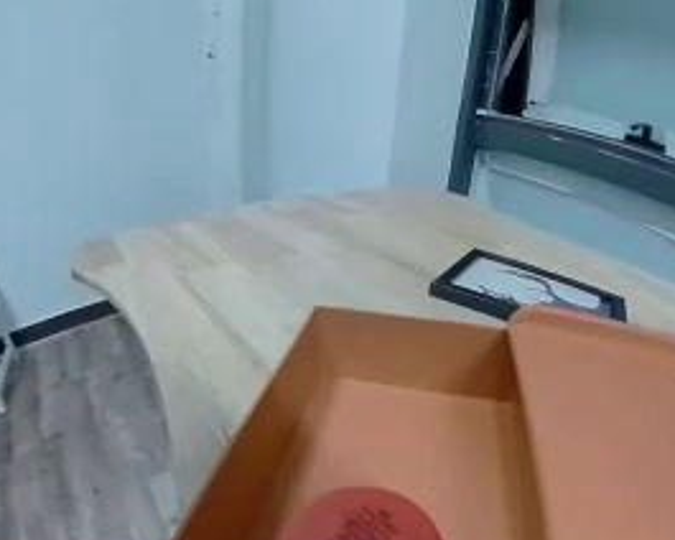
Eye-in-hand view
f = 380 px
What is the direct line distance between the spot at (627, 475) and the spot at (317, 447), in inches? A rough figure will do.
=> 6 inches.
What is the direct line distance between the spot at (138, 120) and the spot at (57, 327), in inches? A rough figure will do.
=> 39 inches.
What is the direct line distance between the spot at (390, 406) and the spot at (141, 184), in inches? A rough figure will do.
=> 65 inches.
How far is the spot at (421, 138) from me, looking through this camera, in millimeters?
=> 1123 millimeters.
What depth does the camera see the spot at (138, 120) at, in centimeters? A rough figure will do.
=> 150 centimeters.
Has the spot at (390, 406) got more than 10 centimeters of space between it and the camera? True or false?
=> True.
